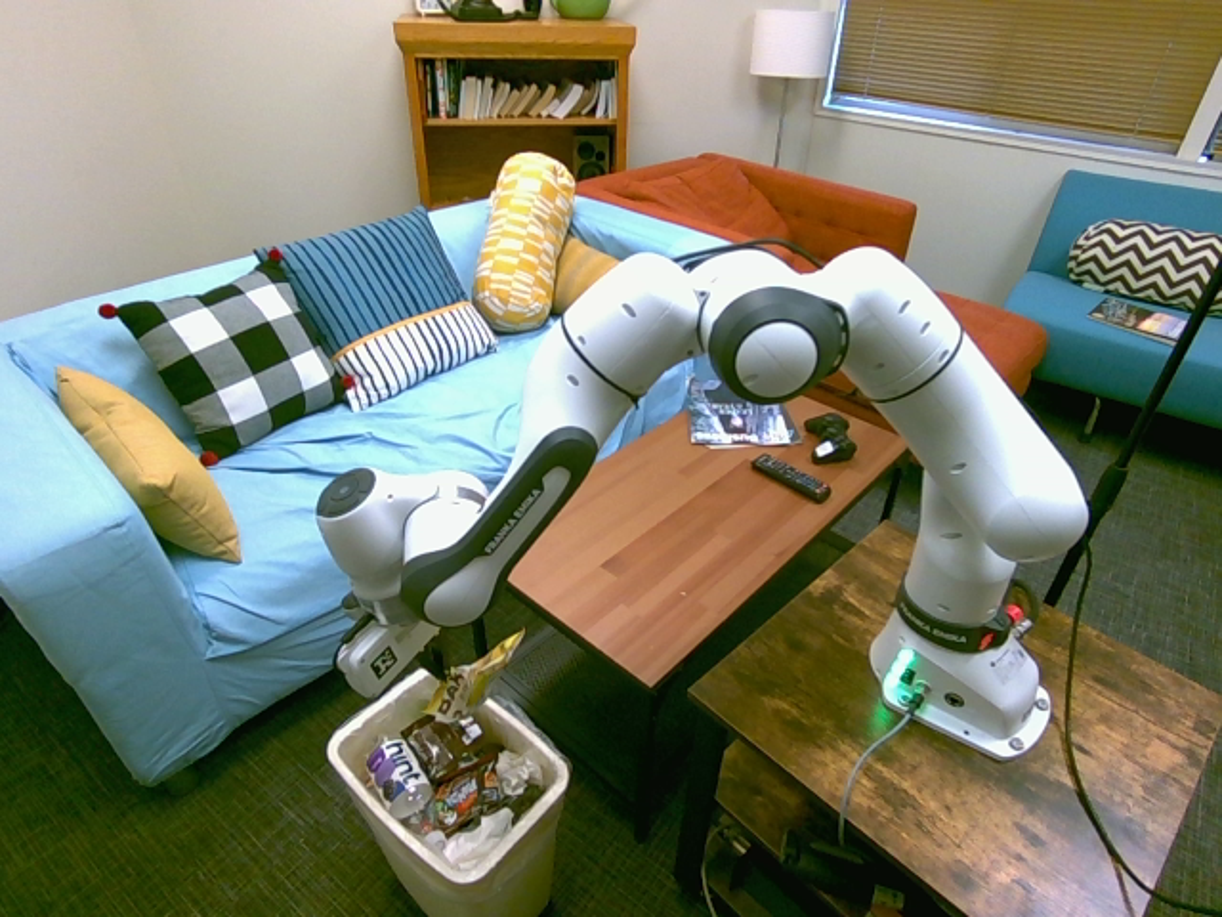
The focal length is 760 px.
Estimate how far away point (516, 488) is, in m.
0.711
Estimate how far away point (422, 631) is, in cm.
92.1
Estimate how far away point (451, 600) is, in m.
0.738
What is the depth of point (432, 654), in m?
0.960
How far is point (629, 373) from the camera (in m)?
0.712
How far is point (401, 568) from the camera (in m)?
0.826
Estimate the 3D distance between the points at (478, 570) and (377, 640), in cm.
21.0
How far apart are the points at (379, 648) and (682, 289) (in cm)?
52.7
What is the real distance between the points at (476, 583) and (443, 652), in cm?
28.4
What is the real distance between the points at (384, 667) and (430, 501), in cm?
22.6
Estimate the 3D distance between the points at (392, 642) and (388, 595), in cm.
8.5
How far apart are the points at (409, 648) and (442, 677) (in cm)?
10.1
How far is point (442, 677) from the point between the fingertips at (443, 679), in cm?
2.3
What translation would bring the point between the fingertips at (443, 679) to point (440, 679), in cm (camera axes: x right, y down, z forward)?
0.0, -0.7, -2.3
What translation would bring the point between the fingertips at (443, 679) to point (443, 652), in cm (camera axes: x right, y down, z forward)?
0.7, -4.4, -3.3
